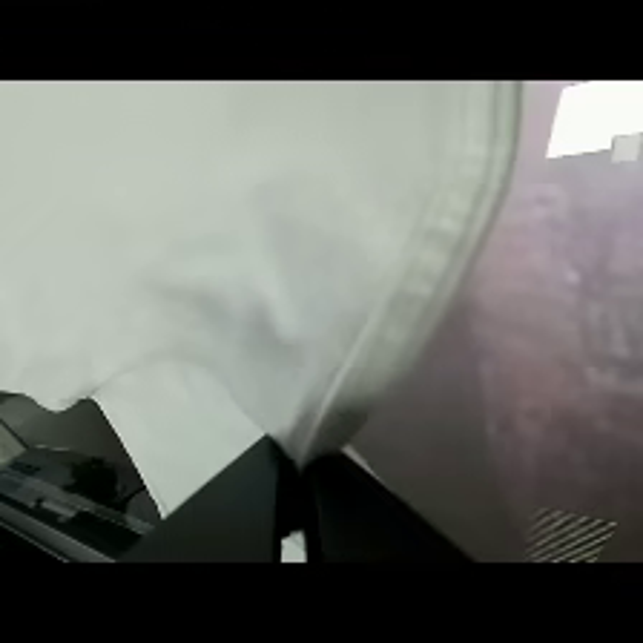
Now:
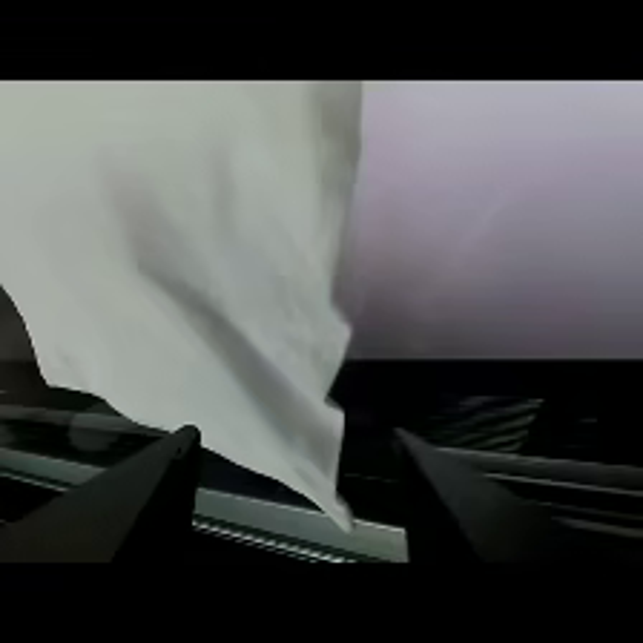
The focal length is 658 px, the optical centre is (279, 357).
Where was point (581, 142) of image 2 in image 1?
out of view
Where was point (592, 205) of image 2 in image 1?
out of view
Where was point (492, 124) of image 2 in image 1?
out of view
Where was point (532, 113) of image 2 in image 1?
out of view
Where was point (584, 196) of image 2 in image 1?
out of view
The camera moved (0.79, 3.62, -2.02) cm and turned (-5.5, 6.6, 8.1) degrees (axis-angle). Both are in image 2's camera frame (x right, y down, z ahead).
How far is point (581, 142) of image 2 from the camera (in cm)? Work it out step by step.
In image 1: out of view, so can't triangulate
Estimated depth: about 15.7 cm
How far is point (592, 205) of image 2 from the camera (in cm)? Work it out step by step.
In image 1: out of view, so can't triangulate
Estimated depth: about 16.4 cm
